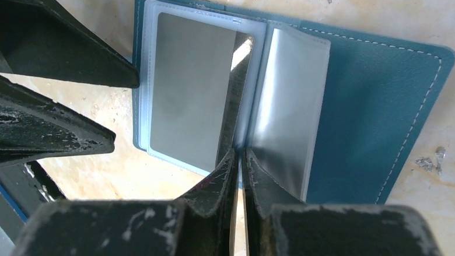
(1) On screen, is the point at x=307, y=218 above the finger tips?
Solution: No
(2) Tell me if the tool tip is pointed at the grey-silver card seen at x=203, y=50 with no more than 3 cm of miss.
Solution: No
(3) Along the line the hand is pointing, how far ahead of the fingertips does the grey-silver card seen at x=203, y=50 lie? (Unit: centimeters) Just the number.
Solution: 3.1
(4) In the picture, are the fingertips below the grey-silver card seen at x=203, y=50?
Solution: Yes
